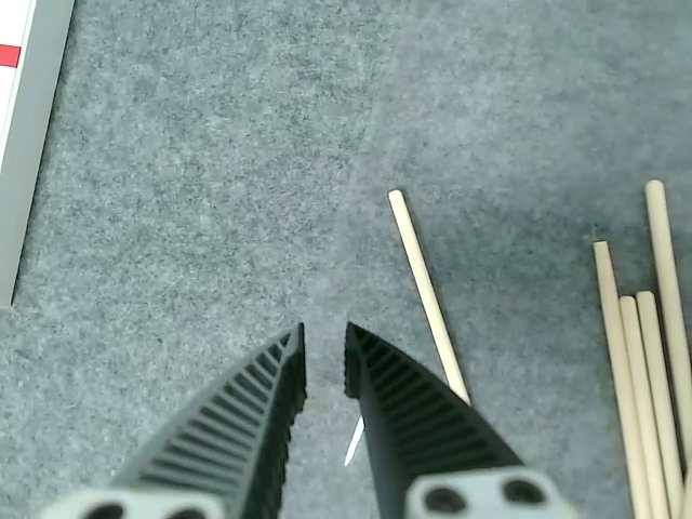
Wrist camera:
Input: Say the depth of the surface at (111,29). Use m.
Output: Looks like 0.233 metres.
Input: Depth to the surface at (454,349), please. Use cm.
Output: Estimated at 20.0 centimetres.
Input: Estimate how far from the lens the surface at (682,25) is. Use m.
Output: Around 0.188 metres.
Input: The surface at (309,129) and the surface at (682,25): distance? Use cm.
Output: Roughly 15.3 centimetres in a straight line.
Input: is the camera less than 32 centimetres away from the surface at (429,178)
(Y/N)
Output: Y
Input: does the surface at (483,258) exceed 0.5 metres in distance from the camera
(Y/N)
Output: N
